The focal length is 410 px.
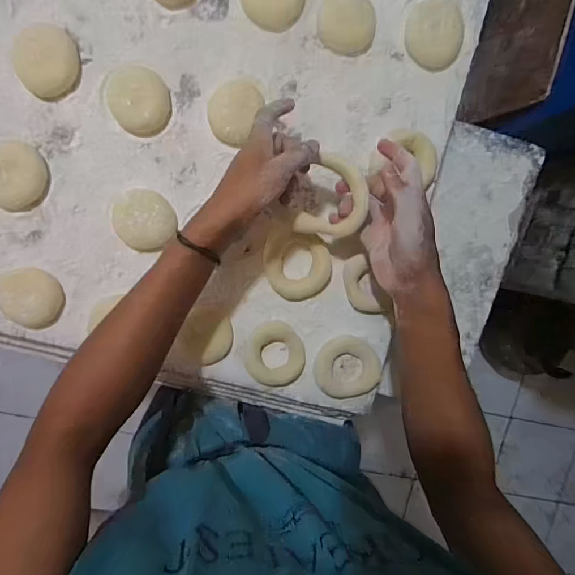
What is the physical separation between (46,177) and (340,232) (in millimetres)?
311

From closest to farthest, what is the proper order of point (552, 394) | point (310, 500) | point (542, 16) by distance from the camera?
point (310, 500), point (542, 16), point (552, 394)

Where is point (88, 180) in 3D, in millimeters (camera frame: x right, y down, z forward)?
(-211, -114, 430)

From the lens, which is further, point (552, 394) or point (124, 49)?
point (552, 394)

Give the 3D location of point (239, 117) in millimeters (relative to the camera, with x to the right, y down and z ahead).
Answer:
(-49, -174, 416)

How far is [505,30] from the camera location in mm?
831

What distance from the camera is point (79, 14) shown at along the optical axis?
0.41m

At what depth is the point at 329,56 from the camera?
43.7 centimetres

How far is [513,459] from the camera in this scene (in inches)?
59.60

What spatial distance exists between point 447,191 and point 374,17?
9.50 inches

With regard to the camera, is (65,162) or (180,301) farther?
(65,162)

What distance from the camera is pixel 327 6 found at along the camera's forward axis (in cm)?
42.7

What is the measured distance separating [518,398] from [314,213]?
1394 mm

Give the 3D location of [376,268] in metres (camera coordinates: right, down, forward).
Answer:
(0.088, -0.019, 0.400)

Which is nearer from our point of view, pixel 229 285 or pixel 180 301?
pixel 180 301

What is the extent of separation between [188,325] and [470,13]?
0.45 meters

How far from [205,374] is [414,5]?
466mm

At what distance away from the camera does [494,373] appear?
4.877ft

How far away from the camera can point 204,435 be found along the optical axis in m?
0.49

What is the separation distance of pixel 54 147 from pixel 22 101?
52 millimetres

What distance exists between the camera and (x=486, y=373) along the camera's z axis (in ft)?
4.93

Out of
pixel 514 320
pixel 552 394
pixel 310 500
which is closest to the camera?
pixel 310 500

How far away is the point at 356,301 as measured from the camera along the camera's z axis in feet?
1.50
